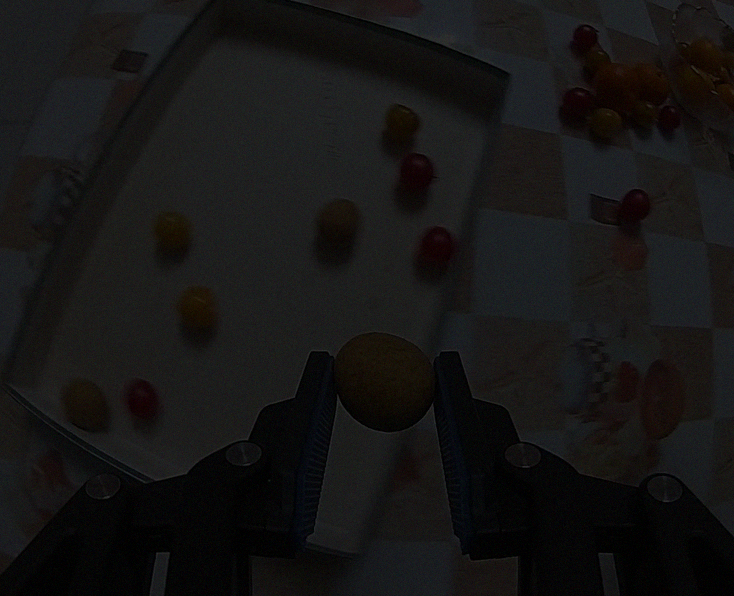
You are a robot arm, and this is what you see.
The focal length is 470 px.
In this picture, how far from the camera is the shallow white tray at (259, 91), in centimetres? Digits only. 27.8
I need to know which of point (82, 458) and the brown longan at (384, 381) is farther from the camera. point (82, 458)
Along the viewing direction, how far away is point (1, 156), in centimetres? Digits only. 82.9
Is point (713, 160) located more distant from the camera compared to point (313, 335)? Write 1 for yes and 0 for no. 1
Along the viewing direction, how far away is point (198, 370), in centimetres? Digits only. 24.2
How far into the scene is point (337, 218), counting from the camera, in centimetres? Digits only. 24.2
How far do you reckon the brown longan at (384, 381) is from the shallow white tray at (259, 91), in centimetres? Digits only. 23.9
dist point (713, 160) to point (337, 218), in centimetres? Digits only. 32.4
